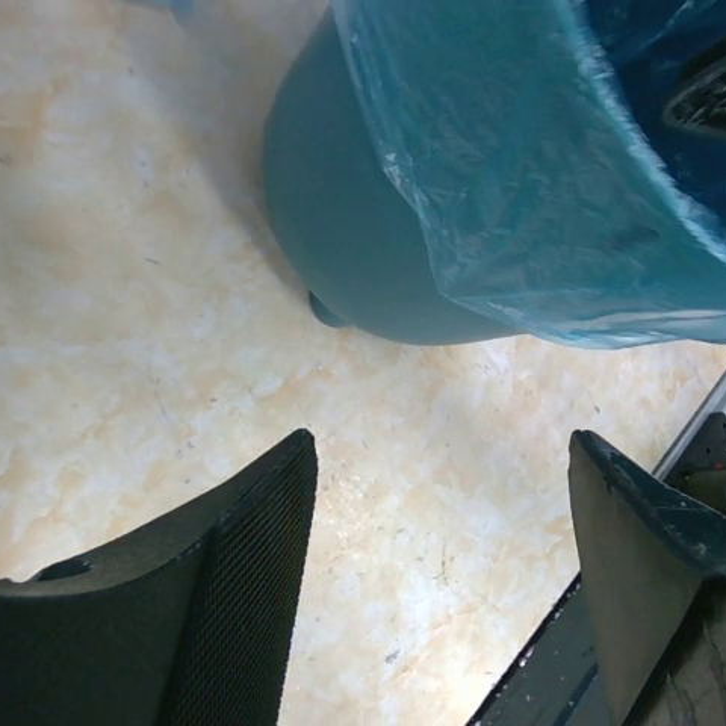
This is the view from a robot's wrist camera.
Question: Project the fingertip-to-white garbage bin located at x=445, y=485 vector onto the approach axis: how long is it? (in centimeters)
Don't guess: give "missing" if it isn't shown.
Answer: missing

Question: If the gripper moves 30 cm in the direction it points, is it still short of the round dark-teal plastic bin located at x=350, y=227, or not? Return a boolean. Don't guess: give "missing" if it isn't shown.
Answer: false

